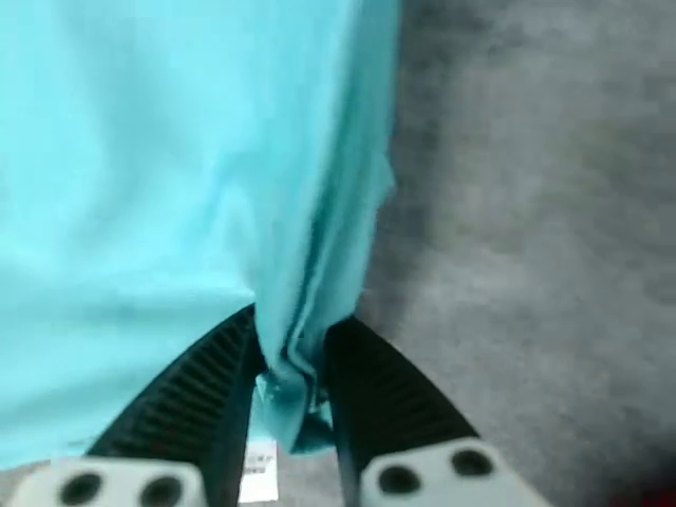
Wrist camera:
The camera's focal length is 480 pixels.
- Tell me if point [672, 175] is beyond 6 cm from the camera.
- Yes
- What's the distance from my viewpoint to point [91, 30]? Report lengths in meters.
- Approx. 0.10 m
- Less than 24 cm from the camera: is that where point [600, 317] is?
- Yes
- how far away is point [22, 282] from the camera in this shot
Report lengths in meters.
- Approx. 0.13 m
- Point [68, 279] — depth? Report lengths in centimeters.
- Approx. 13 cm
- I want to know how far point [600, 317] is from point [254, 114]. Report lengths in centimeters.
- Approx. 11 cm
